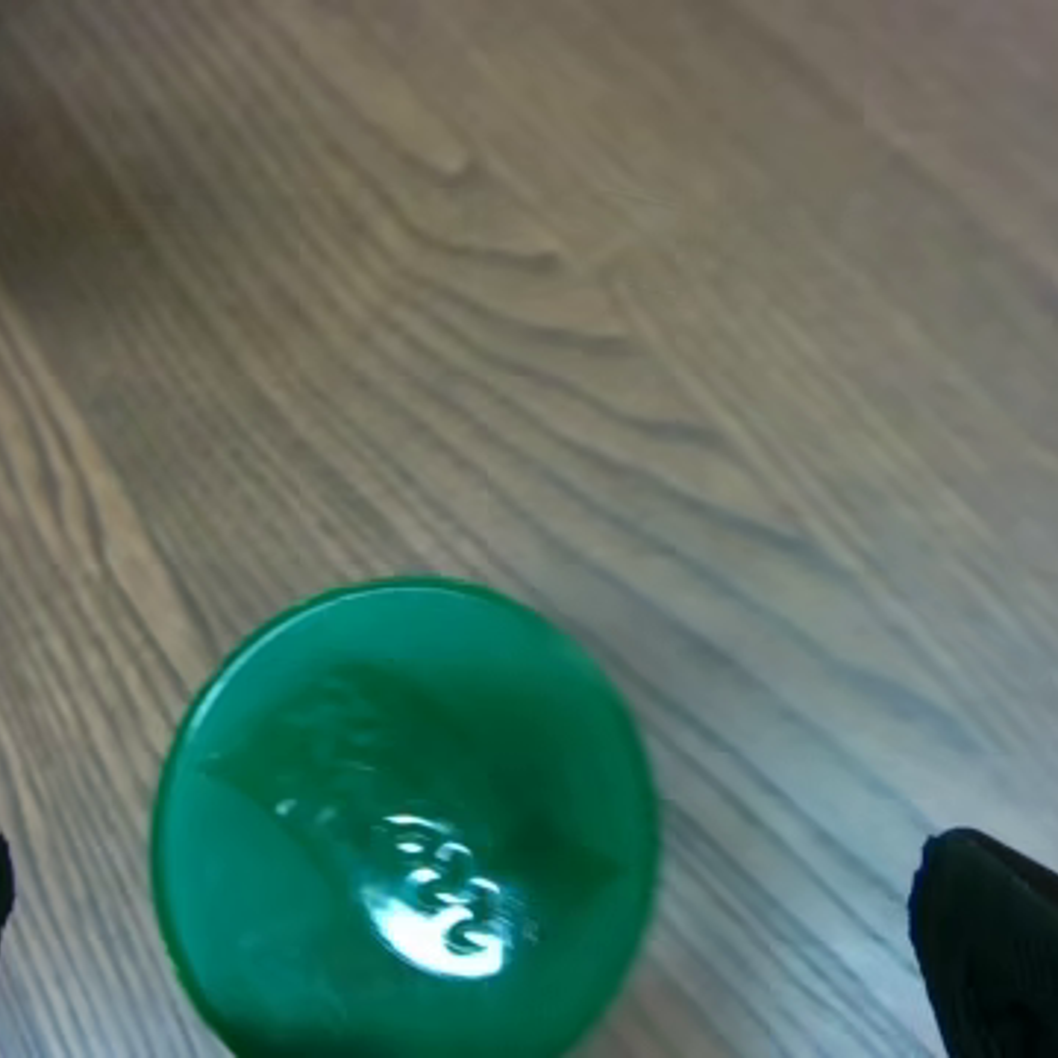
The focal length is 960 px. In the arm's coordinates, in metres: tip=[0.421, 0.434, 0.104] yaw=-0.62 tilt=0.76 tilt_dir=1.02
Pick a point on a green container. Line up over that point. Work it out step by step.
Green container: at (407, 850)
Going straight down, the gripper lands at: (490, 871)
Offset right in the image ≈ -0.010 m
Offset up in the image ≈ 0.002 m
Image right, in the arm's axes = (cos(yaw), sin(yaw)) = (cos(-0.62), sin(-0.62)) = (0.814, -0.581)
Image up, in the arm's axes = (-sin(yaw), cos(yaw)) = (0.581, 0.814)
Move = offset right × image right + offset up × image up = -0.010 × (0.814, -0.581) + 0.002 × (0.581, 0.814) = (-0.007, 0.007) m
Target = tip + move = (0.421, 0.434) + (-0.007, 0.007) = (0.414, 0.441) m
Length of the move = √((-0.007)² + 0.007²) = 0.010 m
Lined up already (within 0.02 m)? 0.010 < 0.02, so yes
